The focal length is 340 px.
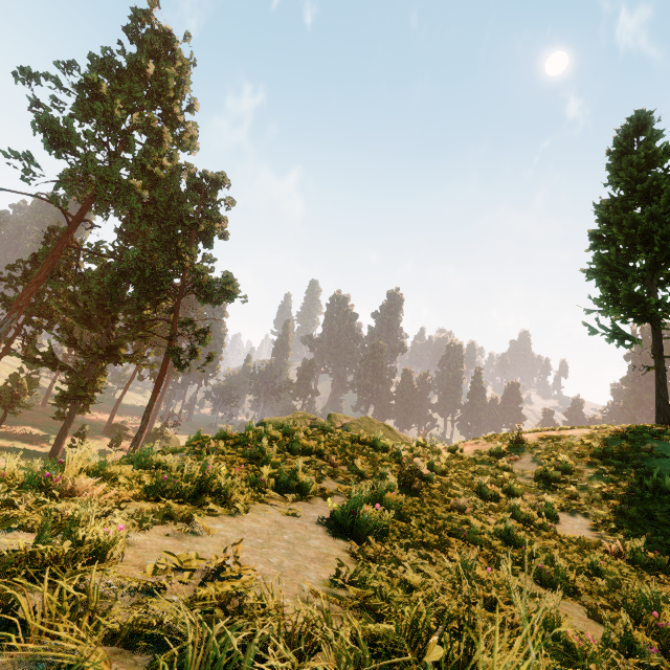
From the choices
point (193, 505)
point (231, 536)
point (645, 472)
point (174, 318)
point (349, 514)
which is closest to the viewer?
point (231, 536)

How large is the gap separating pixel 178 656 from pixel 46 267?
121 feet

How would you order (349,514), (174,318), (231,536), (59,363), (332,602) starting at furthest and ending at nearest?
(59,363) > (174,318) > (349,514) > (231,536) > (332,602)

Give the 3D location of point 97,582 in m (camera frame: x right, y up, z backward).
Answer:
(-1.01, -1.05, -1.43)

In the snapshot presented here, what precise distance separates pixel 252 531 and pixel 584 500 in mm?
9739

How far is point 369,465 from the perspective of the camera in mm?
8516

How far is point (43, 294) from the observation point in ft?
124

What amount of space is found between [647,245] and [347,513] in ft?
64.6

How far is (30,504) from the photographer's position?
241 cm

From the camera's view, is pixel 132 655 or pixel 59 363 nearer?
pixel 132 655

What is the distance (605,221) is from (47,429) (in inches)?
2670

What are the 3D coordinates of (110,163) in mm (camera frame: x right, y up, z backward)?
(-20895, 15927, -31172)

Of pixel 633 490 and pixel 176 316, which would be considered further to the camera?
pixel 176 316

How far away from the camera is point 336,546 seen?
326cm

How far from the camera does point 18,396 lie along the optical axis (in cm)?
4244

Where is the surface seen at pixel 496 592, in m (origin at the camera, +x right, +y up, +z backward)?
(1.38, -2.19, -2.85)

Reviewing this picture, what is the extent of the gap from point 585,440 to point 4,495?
15.3m

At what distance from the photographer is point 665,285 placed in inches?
614

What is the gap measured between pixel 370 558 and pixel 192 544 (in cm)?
163

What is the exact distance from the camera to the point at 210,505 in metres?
3.56

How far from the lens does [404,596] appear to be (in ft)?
7.12

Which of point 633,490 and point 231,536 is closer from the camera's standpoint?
point 231,536

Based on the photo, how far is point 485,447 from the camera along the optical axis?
13.6m
